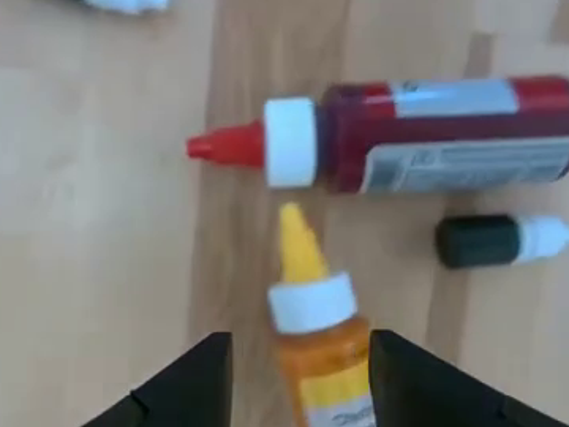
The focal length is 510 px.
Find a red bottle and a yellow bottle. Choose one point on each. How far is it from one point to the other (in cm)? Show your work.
Red bottle: pixel (484, 133), depth ~ 15.1 cm
Yellow bottle: pixel (323, 340), depth ~ 15.9 cm
Offset across the image ~ 7.8 cm
Depth offset = 15.9 - 15.1 = 0.8 cm
Distance = sqrt(offset across the image**2 + depth offset**2) = sqrt(7.8**2 + 0.8**2) = 7.8 cm
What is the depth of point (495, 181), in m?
0.161
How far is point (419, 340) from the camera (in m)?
0.196
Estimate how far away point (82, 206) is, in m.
0.181
